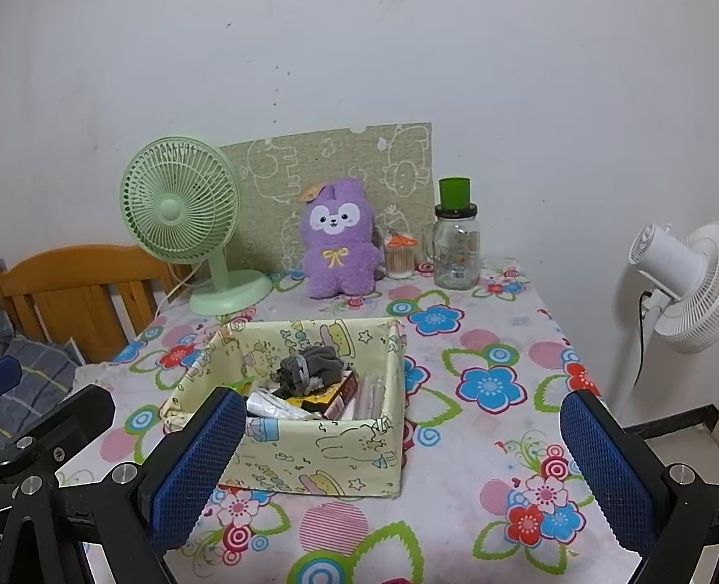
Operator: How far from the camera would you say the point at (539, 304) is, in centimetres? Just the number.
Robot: 56.6
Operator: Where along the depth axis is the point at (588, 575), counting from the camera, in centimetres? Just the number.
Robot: 18.7
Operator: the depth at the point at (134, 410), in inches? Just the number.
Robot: 17.2
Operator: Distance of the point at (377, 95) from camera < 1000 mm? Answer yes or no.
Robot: yes
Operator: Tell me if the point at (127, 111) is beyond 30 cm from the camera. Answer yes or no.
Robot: yes
